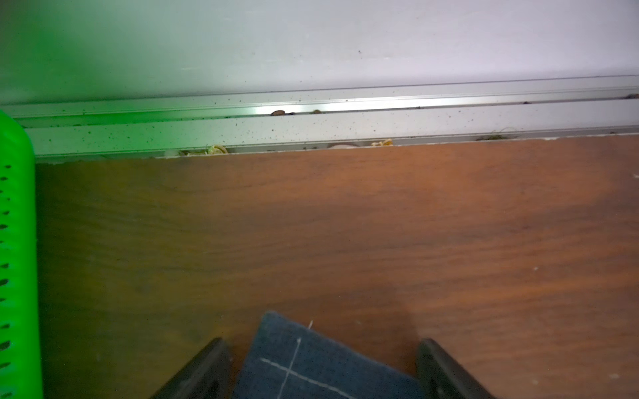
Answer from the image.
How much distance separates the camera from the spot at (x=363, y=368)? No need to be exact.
9 centimeters
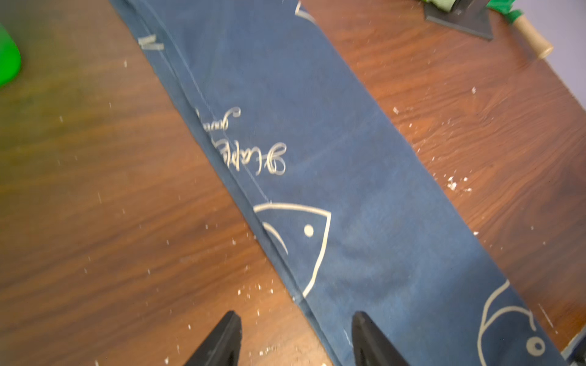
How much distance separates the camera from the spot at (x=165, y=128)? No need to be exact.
23 centimeters
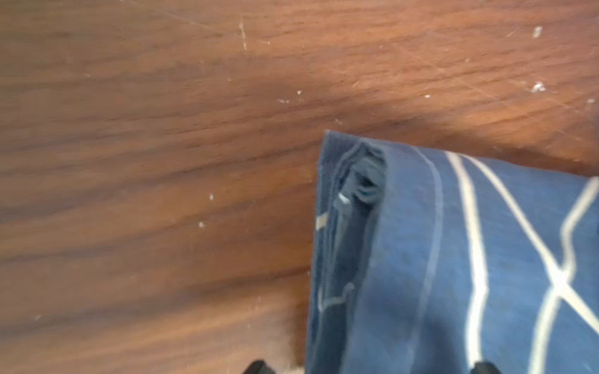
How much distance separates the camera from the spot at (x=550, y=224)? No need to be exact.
12 centimeters
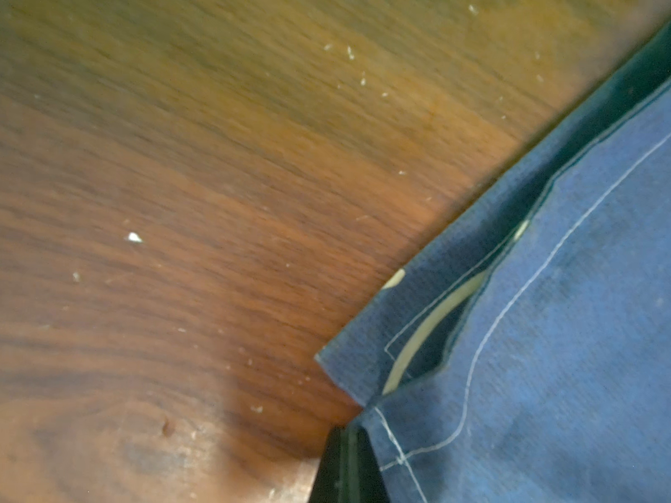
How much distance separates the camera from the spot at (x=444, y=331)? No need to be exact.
10 centimeters
